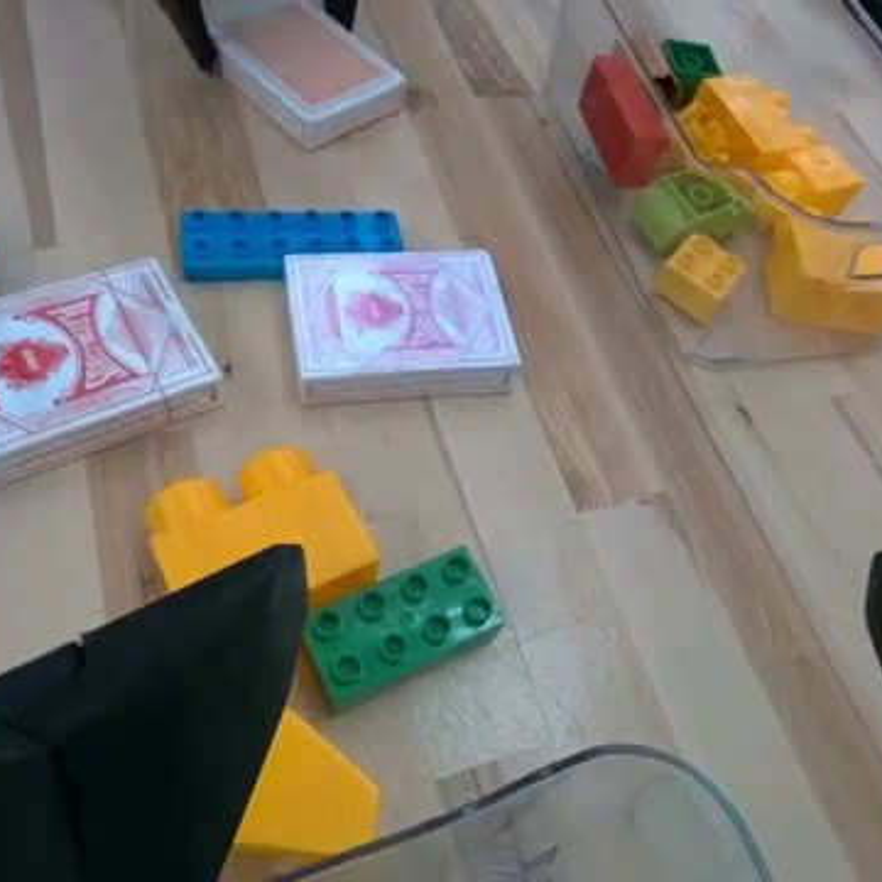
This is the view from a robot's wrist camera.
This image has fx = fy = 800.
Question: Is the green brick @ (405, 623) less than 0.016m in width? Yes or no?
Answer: no

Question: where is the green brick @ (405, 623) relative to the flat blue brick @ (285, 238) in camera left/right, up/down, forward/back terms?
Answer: 0.065m right, 0.152m down, 0.084m back

